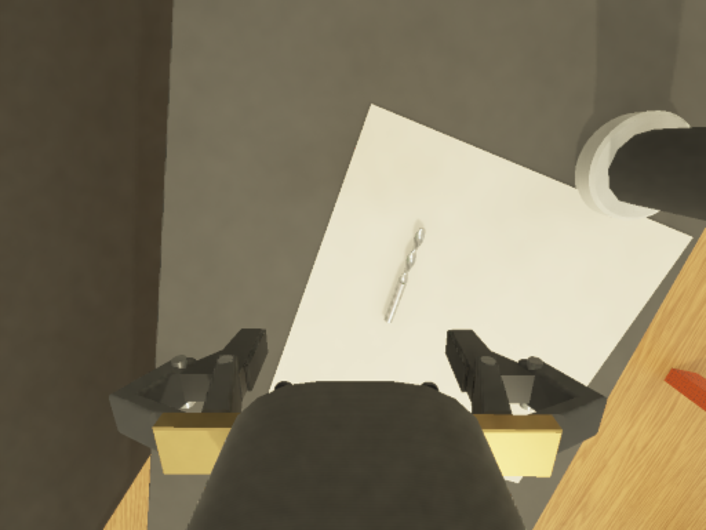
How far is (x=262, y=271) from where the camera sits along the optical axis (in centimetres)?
34.1

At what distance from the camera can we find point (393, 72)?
28.5 cm

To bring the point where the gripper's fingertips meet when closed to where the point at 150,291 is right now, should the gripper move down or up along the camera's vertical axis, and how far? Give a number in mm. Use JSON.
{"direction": "down", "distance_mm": 41}

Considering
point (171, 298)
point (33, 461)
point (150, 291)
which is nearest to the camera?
point (171, 298)

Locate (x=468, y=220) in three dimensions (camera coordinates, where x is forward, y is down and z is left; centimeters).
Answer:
(32.4, -4.2, -10.8)

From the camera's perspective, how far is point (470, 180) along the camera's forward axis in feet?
1.025

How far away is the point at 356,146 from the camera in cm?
30.2

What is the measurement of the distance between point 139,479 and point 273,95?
2.009 metres

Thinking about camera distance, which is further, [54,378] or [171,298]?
[54,378]

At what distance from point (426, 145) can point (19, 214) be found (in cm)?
56.5

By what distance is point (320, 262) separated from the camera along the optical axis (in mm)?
336

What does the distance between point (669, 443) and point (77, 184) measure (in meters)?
2.399

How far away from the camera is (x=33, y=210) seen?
19.97 inches

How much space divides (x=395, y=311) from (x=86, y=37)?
635 mm

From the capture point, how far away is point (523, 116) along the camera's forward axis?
0.298 m

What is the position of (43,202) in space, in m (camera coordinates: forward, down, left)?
(0.521, -0.095, 0.467)

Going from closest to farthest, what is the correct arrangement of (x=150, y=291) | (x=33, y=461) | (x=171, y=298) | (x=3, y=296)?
(x=171, y=298)
(x=3, y=296)
(x=33, y=461)
(x=150, y=291)

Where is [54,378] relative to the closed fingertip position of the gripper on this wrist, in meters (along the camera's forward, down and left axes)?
(0.487, 0.176, 0.541)

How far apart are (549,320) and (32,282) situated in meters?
0.720

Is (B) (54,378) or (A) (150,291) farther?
(A) (150,291)

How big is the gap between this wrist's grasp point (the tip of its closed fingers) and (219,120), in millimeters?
249

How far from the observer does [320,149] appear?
0.998 ft

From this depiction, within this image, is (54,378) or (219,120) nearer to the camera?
(219,120)

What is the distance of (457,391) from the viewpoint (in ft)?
1.275

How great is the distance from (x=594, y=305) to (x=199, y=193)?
40.6 centimetres

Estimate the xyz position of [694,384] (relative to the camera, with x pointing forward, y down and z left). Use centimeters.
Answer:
(137.0, 47.3, -135.4)
